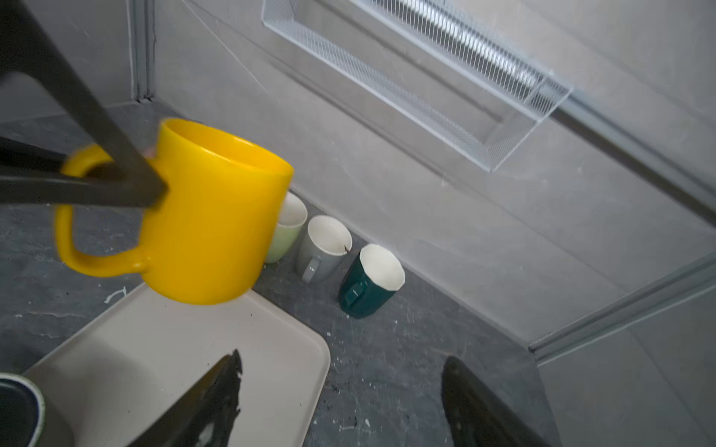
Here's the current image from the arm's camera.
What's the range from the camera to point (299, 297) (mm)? It's about 431 millimetres away.
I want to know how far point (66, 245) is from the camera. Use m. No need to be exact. Roughly 0.12 metres from the viewpoint.
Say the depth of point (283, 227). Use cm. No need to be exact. About 38 centimetres from the camera.
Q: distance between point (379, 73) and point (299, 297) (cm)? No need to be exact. ~42 centimetres
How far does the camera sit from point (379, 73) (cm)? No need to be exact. It's roughly 48 centimetres from the lens.
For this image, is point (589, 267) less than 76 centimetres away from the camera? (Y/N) Y.
